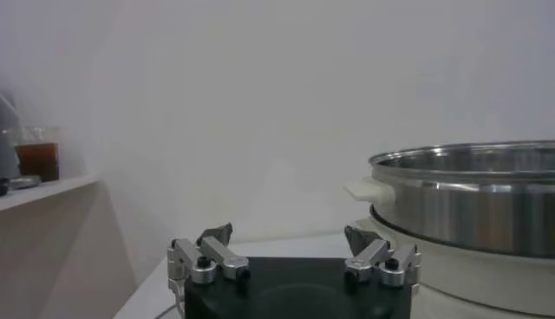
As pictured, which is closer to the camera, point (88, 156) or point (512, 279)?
point (512, 279)

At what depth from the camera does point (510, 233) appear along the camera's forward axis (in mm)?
242

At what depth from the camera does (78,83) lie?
0.678 metres

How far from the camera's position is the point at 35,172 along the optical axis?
2.084ft

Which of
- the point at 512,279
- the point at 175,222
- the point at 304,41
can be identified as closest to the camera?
the point at 512,279

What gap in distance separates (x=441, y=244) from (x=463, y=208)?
0.042 m

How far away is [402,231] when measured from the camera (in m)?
0.316

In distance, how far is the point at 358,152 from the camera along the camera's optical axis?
0.686 meters

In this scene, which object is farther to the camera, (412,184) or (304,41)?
(304,41)

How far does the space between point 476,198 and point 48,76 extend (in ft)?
2.869

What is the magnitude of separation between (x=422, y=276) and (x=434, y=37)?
0.570 metres

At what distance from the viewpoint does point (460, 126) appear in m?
0.671

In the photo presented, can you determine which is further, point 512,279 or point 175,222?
point 175,222

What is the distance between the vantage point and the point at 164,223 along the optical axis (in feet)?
2.383

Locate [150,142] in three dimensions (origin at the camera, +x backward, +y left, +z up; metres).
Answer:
(-0.695, 0.310, 0.053)

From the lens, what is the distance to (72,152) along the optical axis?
701 millimetres

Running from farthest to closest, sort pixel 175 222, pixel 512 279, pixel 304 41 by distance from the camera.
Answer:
pixel 175 222, pixel 304 41, pixel 512 279

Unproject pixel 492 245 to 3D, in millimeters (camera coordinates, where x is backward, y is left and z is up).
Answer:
(-251, -190, -72)

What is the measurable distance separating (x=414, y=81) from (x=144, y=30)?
0.636 meters

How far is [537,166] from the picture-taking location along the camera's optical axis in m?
0.431

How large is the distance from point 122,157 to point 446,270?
2.304 feet

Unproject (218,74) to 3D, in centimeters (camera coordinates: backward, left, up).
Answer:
(-66.7, 13.7, 20.8)

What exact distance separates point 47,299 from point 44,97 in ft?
1.744
